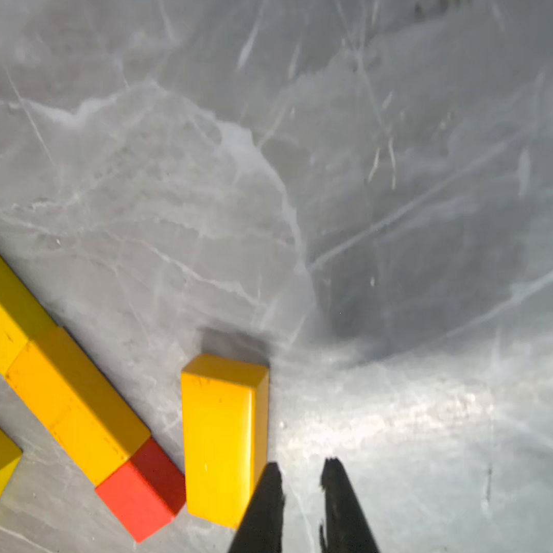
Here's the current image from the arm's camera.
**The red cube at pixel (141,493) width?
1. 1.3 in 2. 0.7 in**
1.

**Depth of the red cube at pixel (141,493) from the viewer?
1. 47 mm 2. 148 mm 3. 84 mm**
2.

